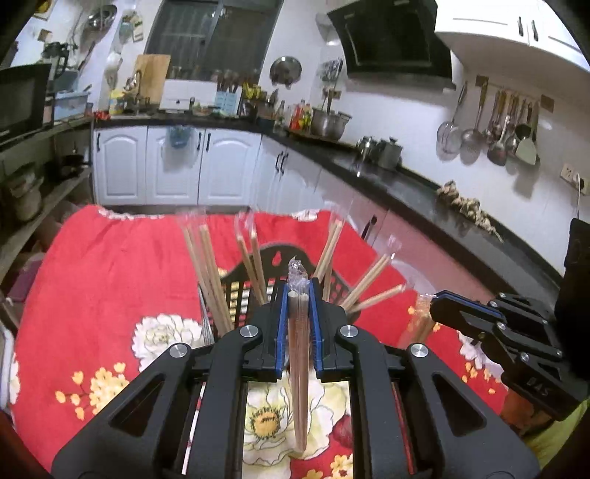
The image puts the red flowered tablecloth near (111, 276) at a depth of 0.296 m.
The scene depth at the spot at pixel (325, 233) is 0.627 m.
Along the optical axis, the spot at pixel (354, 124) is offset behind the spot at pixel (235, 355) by 1.415 m.
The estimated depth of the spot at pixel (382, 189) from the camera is 0.614 m.
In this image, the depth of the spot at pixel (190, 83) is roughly 1.514 m.
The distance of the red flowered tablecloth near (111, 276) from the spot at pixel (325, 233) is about 0.530 m.
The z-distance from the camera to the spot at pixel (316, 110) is 1.279 m.
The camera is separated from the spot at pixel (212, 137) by 1.392 m.
